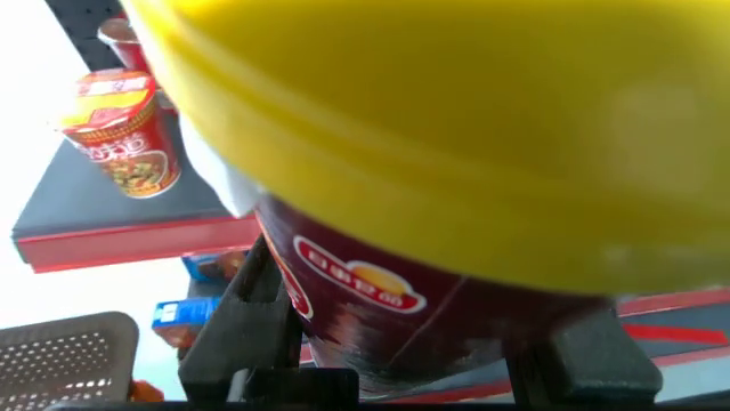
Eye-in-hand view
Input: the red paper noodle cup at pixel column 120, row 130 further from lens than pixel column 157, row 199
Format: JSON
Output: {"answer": false}
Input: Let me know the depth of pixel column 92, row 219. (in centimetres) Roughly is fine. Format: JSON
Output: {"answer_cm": 36}
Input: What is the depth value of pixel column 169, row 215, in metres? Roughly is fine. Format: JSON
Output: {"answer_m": 0.37}
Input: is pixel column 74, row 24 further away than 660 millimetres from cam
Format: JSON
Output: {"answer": false}
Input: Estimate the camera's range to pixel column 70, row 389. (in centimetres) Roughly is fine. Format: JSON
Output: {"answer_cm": 40}
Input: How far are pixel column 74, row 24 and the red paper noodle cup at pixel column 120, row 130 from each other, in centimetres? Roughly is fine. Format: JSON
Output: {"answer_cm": 29}
